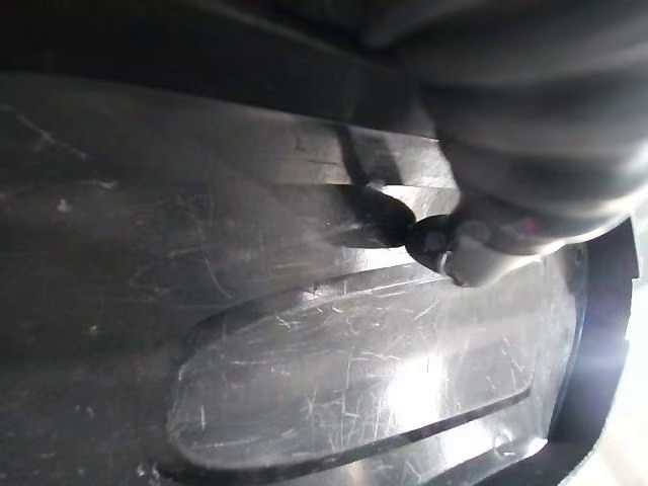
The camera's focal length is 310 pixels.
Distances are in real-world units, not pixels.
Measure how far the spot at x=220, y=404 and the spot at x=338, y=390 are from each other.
Approximately 46 millimeters.
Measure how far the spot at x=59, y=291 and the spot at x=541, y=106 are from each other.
Approximately 125 millimeters.
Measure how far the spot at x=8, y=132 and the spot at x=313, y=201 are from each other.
Approximately 75 millimeters.
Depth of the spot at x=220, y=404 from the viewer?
Around 107 millimeters.
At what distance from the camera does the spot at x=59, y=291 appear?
I'd say 81 millimeters.
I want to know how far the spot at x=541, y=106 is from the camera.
Around 66 millimeters.
